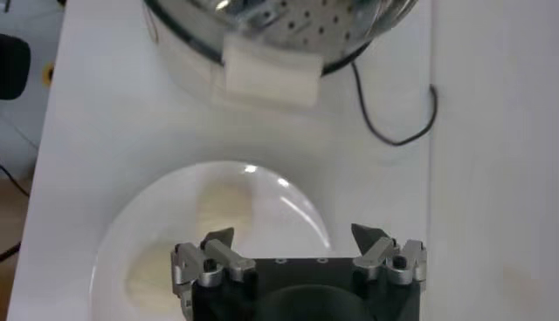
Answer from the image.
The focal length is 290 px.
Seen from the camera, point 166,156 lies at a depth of 39.1 cm.
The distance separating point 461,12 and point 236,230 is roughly 53.0 cm.
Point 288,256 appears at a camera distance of 41.8 cm.
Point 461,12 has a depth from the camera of 49.8 cm.
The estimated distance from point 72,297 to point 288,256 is 27.5 cm.
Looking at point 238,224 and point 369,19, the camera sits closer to point 369,19.
